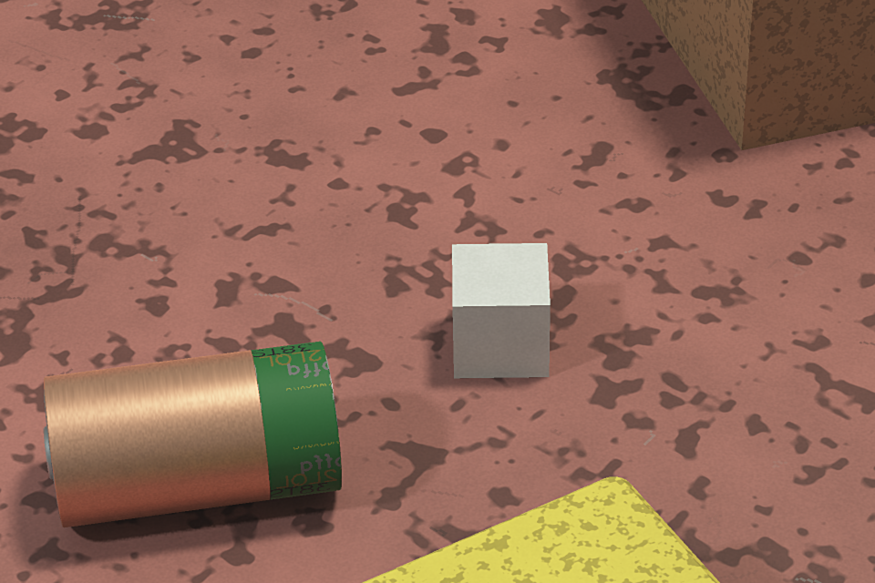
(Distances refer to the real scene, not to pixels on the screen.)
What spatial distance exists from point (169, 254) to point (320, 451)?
10.4 cm

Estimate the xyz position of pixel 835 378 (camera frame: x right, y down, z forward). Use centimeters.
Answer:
(9.2, 2.0, 58.0)

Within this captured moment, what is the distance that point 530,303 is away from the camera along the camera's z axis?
1.864ft

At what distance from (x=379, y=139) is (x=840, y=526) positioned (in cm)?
17.5

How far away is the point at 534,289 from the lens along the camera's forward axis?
0.572 m

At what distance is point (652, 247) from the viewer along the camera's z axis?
2.025 ft

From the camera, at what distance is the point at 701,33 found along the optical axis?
657 millimetres

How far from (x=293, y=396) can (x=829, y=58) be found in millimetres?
185

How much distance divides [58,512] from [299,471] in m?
0.052

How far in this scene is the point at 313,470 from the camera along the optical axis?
0.536m

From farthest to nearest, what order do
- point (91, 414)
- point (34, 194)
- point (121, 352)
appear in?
1. point (34, 194)
2. point (121, 352)
3. point (91, 414)

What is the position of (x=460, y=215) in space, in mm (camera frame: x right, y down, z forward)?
(6, -19, 628)

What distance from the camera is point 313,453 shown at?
53.4 cm

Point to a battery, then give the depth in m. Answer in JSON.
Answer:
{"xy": [191, 434], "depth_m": 0.530}

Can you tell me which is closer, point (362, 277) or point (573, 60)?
point (362, 277)

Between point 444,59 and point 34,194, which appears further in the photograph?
point 444,59

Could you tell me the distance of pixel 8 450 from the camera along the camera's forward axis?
1.860ft

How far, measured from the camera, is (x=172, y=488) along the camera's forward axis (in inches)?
20.97
